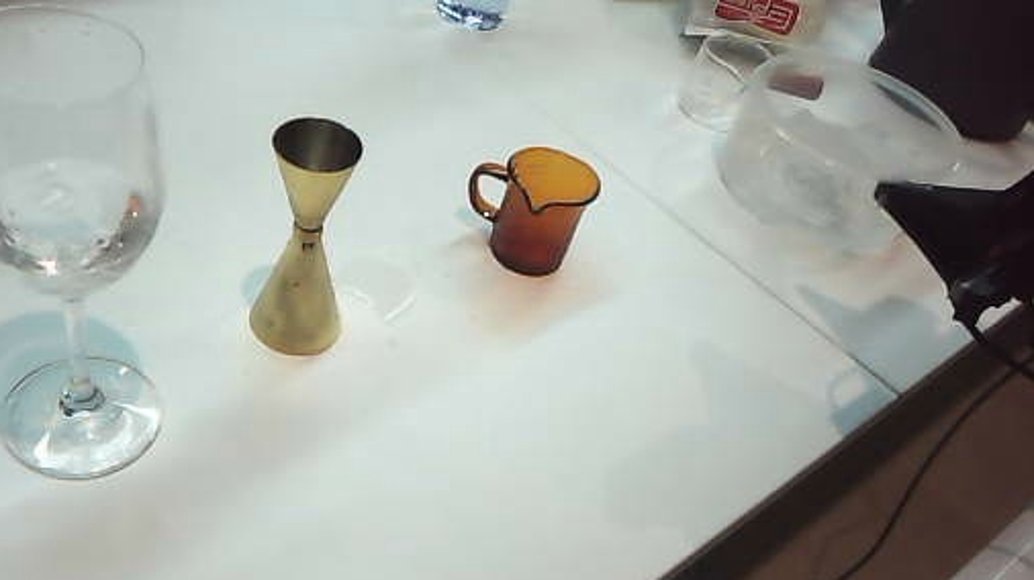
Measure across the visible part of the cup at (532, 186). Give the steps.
True size: about 7.7 cm
Edges: (495, 255), (553, 150)
Size in the image = sqrt((553 - 495)^2 + (255 - 150)^2) = 120 px
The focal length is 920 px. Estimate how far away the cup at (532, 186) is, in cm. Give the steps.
Distance = focal length * true size / size in the image = 920 * 7.7 / 120 = 59.0 cm
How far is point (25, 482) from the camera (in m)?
0.429
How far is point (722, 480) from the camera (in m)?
0.508
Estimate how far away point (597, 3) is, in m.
0.889
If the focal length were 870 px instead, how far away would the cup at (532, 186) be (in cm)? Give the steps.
Distance = focal length * true size / size in the image = 870 * 7.7 / 120 = 55.8 cm
